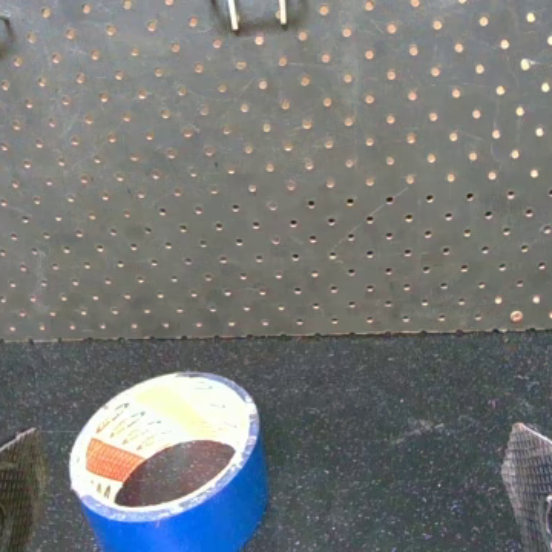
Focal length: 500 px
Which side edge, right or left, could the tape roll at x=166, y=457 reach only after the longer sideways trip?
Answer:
Right.
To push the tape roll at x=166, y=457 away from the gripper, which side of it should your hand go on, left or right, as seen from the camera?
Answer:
Right.
